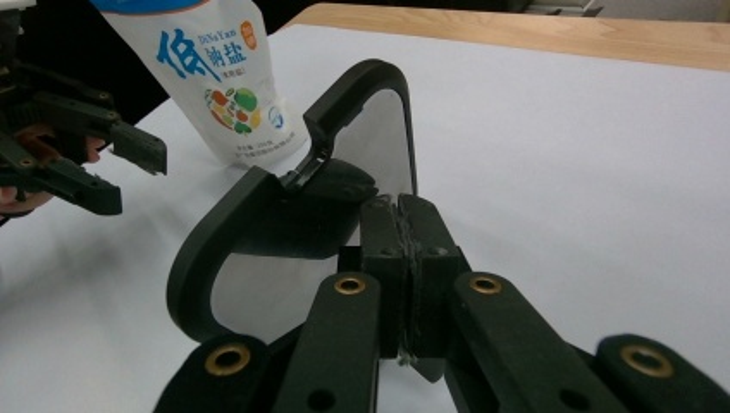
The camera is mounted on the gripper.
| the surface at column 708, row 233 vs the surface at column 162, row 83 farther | the surface at column 162, row 83 |
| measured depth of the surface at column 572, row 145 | 24.9 cm |
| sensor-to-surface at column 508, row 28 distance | 39.5 cm |
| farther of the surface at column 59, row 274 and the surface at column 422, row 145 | the surface at column 59, row 274 |
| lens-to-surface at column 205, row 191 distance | 35.1 cm |
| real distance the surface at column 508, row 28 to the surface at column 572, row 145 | 20.9 cm |
